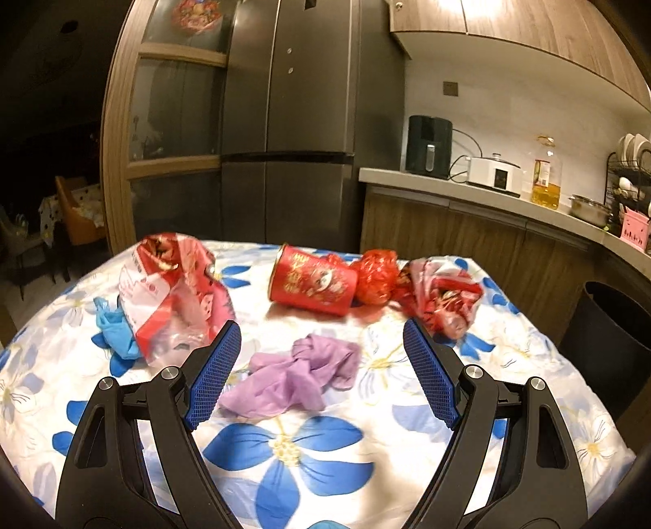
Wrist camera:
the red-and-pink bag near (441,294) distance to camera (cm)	23.3
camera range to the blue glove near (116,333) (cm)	14.9
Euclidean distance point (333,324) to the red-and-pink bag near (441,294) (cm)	11.7
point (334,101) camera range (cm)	71.7
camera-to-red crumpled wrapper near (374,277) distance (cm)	26.2
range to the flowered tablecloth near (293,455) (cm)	12.1
